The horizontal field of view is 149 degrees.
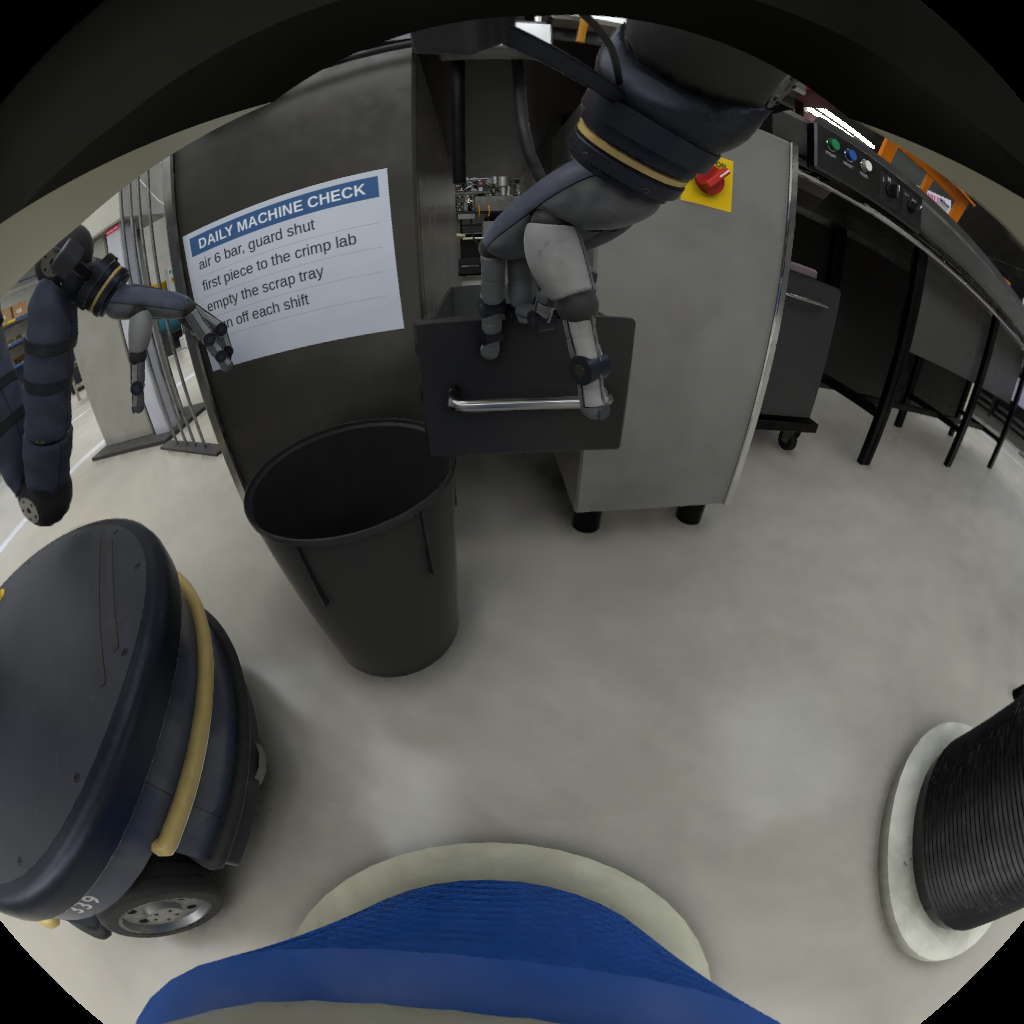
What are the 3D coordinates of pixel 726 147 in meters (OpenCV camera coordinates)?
(0.086, -0.146, 0.093)

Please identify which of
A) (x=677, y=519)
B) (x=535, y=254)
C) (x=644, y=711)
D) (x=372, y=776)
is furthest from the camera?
(x=677, y=519)

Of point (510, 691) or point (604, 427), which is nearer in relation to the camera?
point (604, 427)

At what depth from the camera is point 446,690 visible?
1.547 feet

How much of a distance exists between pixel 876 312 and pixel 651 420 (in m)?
1.537

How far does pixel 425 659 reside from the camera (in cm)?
48.3

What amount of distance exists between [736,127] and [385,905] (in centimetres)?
45.5

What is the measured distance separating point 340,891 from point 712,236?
87.5cm

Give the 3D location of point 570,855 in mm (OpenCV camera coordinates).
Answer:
(59, 345, 288)

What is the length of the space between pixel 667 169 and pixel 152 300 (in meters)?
0.452

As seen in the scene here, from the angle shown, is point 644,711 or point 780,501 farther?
point 780,501

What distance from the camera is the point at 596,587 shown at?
2.006ft

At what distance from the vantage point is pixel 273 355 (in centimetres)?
43.9

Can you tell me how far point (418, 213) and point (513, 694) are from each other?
605 millimetres

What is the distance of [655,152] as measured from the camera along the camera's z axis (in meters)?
0.101

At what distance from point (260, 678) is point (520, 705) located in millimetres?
378

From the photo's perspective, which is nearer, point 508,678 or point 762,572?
point 508,678

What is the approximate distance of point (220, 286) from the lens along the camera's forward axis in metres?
0.363

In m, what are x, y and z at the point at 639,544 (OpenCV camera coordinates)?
(0.231, 0.059, 0.689)

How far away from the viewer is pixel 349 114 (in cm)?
26.1

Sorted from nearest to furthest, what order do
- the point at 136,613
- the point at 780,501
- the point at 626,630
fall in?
1. the point at 136,613
2. the point at 626,630
3. the point at 780,501

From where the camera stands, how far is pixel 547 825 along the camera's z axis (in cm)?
33.2

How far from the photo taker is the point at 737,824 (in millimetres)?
301
